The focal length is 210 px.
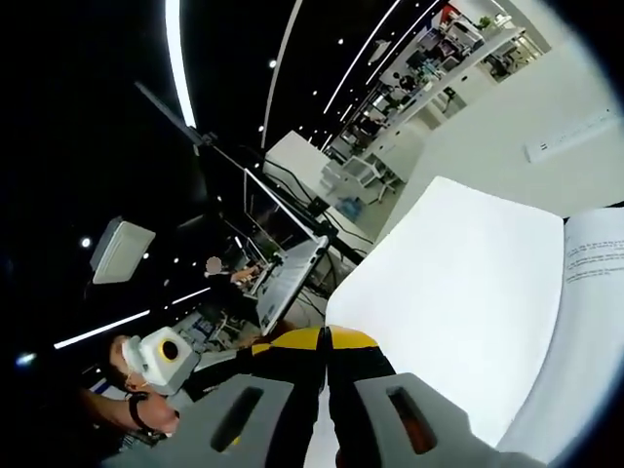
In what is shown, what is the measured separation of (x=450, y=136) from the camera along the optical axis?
55.6 centimetres

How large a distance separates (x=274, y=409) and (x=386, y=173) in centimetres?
334.8

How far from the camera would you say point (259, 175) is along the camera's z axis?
44.6 centimetres

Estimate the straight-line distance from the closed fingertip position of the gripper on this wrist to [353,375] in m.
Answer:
0.060

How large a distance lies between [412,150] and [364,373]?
2642 mm

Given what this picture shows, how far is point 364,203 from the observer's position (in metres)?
3.915

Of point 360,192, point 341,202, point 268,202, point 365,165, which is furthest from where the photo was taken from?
point 341,202

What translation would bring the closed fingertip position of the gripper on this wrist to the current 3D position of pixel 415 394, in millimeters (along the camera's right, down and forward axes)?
(28, -10, -77)

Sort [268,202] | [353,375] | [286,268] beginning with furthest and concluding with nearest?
[286,268], [268,202], [353,375]

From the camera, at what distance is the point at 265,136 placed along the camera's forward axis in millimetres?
3988

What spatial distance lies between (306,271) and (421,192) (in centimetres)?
37.5

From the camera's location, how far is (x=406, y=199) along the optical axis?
1.920ft

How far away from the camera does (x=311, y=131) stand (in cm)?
498.1

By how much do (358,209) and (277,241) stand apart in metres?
3.383

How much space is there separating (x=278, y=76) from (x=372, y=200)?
2.769 meters

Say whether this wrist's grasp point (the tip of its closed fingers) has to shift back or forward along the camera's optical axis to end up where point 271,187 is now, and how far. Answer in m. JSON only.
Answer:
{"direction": "forward", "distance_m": 0.319}

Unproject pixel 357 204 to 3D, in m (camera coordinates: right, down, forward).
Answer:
(0.719, -0.667, 3.969)

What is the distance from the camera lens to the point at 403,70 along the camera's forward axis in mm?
3520

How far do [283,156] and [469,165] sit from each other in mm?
4459

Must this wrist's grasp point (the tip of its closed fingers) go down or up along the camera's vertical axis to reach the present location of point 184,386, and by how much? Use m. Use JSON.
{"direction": "down", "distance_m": 0.107}

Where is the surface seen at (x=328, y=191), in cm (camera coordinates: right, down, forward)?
(15.7, -98.5, 428.1)

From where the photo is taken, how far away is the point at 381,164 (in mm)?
2996

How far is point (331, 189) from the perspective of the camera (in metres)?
4.196

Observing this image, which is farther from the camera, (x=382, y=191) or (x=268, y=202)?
(x=382, y=191)

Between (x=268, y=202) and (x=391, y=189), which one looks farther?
(x=391, y=189)

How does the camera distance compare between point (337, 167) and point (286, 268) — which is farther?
point (337, 167)

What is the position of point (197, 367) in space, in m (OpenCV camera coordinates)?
(-0.151, 0.158, 0.182)
